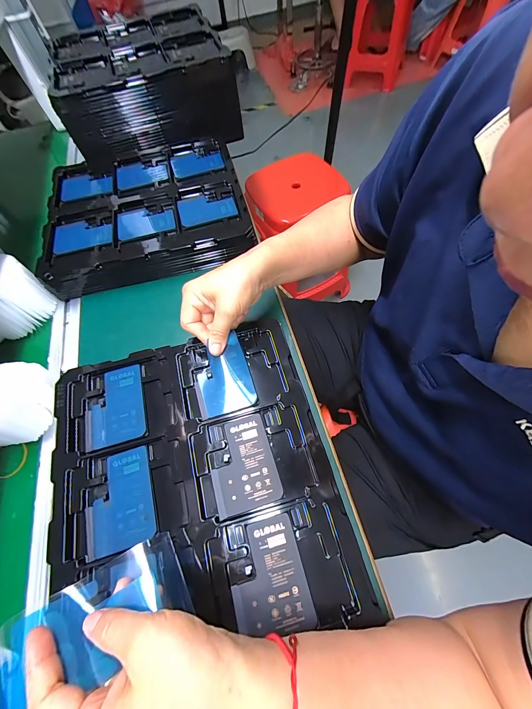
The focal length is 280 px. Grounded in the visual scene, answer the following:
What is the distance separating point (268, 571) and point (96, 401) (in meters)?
0.257

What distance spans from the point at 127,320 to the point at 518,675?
51.9cm

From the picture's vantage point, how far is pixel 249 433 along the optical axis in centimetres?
30.9

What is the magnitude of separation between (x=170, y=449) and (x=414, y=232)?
0.323 m

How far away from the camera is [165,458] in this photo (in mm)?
304

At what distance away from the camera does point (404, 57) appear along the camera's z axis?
67.68 inches

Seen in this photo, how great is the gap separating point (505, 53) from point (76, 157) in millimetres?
690

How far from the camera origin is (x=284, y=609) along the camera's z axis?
243mm

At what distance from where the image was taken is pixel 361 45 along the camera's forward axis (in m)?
1.666

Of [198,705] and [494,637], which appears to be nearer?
[198,705]

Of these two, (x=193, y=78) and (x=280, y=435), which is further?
(x=193, y=78)

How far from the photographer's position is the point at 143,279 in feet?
1.452

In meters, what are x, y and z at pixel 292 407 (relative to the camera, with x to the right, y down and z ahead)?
(0.029, 0.060, 0.315)

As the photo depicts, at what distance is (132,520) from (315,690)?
0.197 m

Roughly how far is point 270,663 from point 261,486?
0.405 feet

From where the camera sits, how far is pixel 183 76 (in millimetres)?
486

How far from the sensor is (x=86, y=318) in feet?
1.388

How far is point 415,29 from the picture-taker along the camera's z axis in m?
1.666

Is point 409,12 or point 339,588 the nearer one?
point 339,588

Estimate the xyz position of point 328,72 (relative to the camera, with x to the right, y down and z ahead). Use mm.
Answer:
(410, -1850, 1855)

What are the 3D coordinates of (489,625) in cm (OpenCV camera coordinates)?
(18.2, 22.1, 23.1)

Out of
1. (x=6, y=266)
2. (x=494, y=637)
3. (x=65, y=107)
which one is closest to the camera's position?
(x=494, y=637)

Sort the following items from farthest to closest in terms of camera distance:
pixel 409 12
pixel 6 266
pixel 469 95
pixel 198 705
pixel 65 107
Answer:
pixel 409 12 → pixel 65 107 → pixel 6 266 → pixel 469 95 → pixel 198 705
